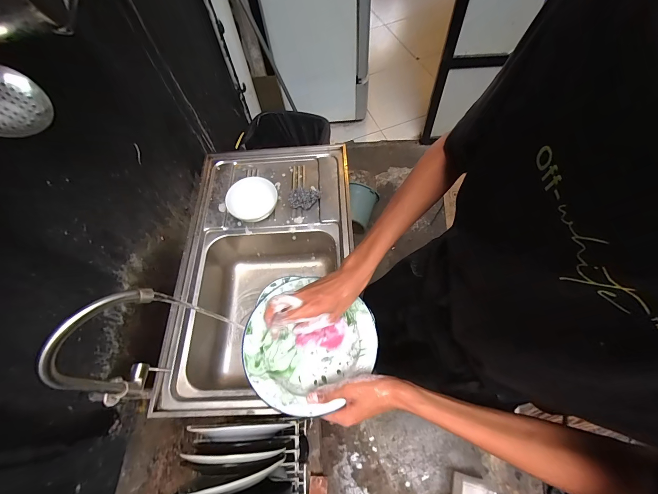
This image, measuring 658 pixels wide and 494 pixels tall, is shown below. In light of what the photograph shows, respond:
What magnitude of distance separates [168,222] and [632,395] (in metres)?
0.923

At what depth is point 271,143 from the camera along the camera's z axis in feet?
4.331

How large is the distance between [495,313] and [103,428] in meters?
0.748

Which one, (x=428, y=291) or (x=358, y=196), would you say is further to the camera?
(x=358, y=196)

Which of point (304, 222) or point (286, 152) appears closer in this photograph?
point (304, 222)

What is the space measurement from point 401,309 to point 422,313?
0.281ft

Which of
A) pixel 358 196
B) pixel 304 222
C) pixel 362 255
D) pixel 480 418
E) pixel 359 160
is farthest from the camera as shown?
pixel 359 160

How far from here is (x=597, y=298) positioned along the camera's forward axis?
8.52 inches

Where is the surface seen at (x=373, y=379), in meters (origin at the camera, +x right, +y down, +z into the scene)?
(0.062, 0.187, 0.412)

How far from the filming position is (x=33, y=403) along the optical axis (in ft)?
1.511

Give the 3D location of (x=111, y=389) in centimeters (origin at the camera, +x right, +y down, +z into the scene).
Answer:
(-35.1, 23.0, 47.3)

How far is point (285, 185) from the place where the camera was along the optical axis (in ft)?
3.007

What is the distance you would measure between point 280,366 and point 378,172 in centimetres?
149.7

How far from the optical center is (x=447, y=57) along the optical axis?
1.387 meters

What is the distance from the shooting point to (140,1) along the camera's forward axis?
2.564ft

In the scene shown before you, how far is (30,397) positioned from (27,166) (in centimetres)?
36.0

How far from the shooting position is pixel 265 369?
46.3 cm

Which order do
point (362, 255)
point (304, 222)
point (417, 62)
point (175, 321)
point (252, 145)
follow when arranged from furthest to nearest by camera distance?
point (417, 62) > point (252, 145) > point (304, 222) > point (175, 321) > point (362, 255)

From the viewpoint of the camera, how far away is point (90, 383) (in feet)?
1.423

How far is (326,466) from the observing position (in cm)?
114.6

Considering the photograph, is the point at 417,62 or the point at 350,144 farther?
the point at 417,62

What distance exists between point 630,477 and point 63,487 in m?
0.807

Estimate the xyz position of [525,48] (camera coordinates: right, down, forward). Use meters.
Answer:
(0.178, -0.179, 0.265)
